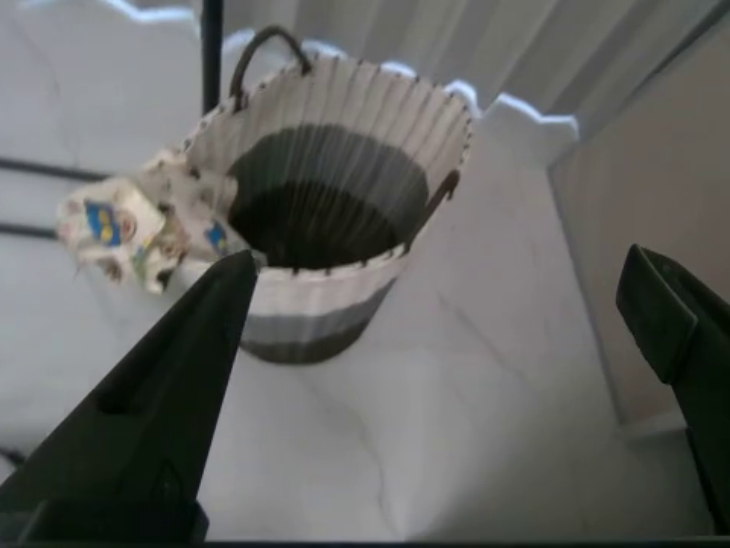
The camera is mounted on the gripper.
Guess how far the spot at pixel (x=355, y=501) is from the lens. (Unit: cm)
90 cm.
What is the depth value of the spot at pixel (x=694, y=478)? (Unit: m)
1.13 m.
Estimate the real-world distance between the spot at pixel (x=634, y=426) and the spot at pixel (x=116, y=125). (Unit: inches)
54 in.
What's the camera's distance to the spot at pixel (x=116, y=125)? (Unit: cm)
112 cm.
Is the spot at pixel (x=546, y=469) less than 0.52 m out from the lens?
No.
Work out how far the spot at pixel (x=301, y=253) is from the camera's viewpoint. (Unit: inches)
43 in.
